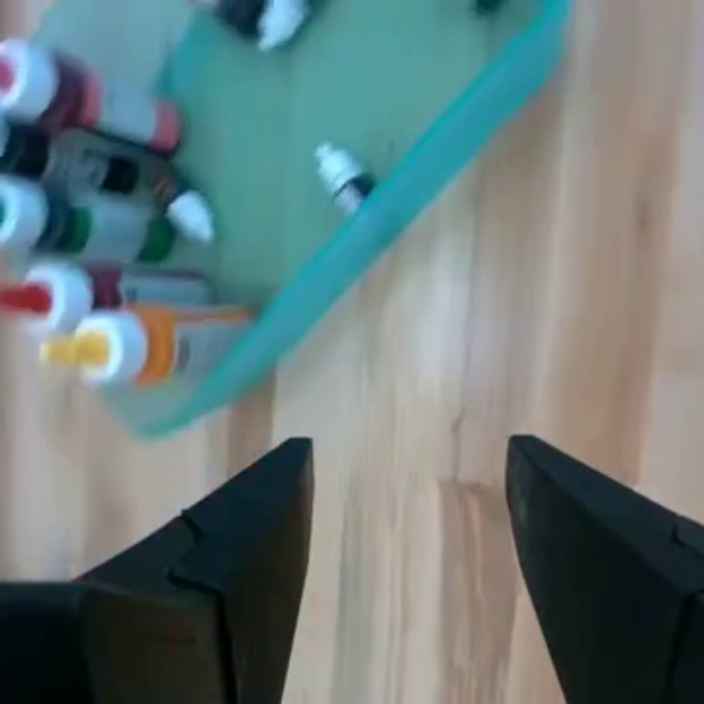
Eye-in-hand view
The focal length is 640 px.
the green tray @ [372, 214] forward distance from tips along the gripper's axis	15.3 cm.
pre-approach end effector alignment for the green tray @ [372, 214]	Left 0.4 cm, up 2.4 cm.
